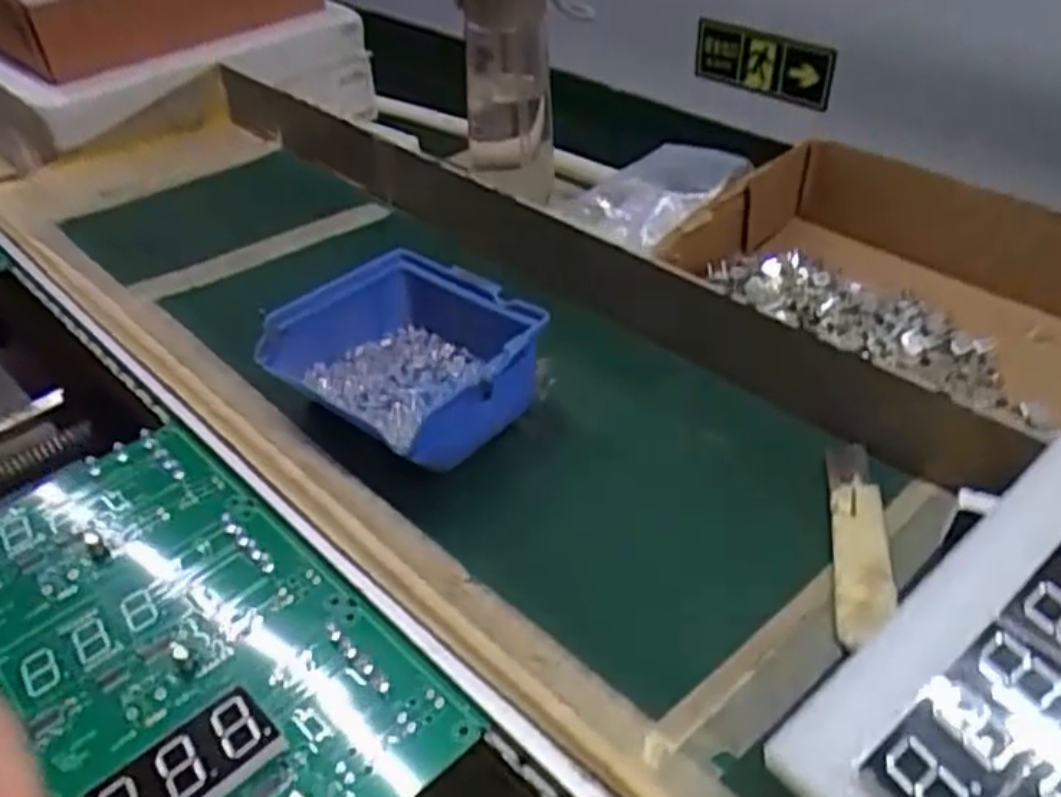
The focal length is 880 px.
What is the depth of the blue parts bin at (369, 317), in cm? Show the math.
Opposite edges: (312, 290), (519, 416)
Actual size ≈ 11.1 cm
Apparent size = √((519 − 312)² + (416 − 290)²) = 242 px
Distance = focal length × actual size / apparent size = 880 × 11.1 / 242 = 40.4 cm
